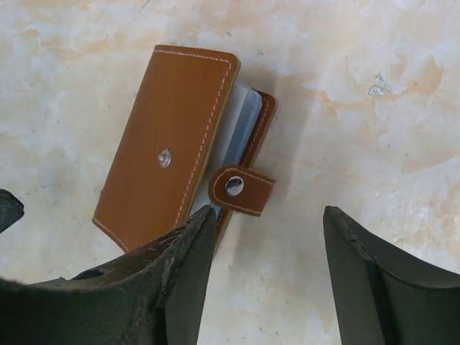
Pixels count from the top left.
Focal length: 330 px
Q: How far should you strafe to line up with the brown card holder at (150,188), in cm?
A: I need to move sideways to line up with the brown card holder, and the move is 5.7 centimeters left.
Q: Do you know how far the fingertips are from the metal snap at (234,187), in cm?
A: From the end effector fingertips to the metal snap at (234,187) it is 2.1 centimeters.
Q: How far ahead along the tool axis is the brown card holder from the TCP, in cm?
A: In the pointing direction, the distance still to close between the jaws and the brown card holder is 1.1 centimeters.
